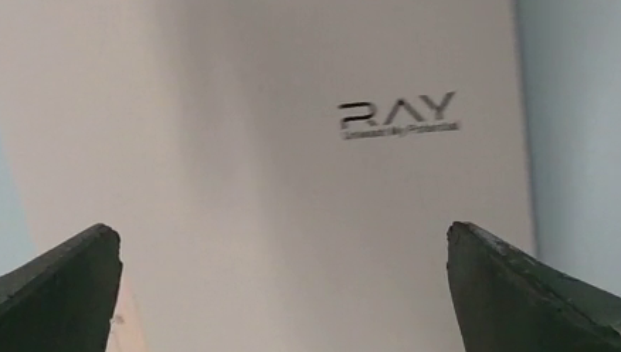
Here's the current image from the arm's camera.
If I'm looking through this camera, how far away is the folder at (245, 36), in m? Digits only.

0.234

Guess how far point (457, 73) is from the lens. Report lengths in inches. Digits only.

8.1

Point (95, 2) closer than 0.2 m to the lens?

No

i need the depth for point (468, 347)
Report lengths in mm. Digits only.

136

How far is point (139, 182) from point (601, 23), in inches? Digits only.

7.9

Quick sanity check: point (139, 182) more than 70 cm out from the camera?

No

